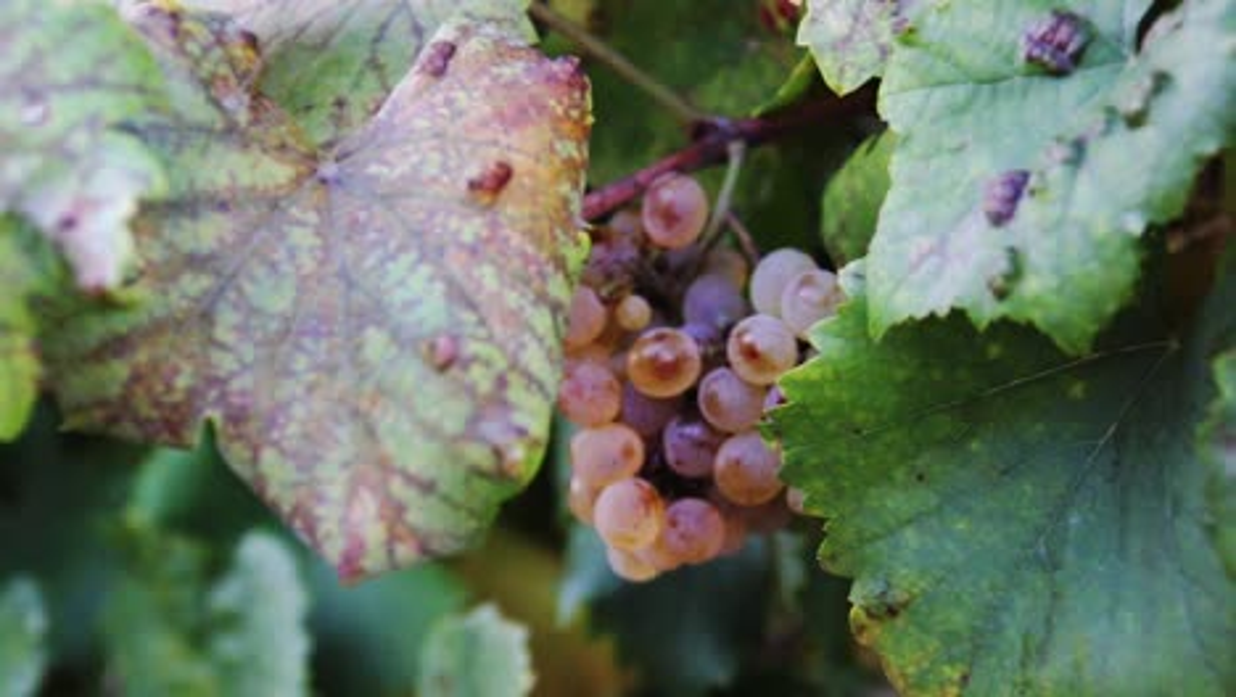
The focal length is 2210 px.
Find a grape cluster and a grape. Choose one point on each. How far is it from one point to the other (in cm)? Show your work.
Grape cluster: at (680, 381), depth ≈ 44.2 cm
Grape: at (674, 212), depth ≈ 44.8 cm
Gap in the image plane ≈ 3.4 cm
Depth gap = 44.8 - 44.2 = 0.6 cm
Total distance = √(gap in the image plane² + depth gap²) = √(3.4² + 0.6²) = 3.5 cm
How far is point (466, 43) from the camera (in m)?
0.404
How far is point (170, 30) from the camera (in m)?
0.393
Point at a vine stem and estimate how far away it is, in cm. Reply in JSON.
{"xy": [722, 146], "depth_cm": 46.8}
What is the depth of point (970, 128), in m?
0.374
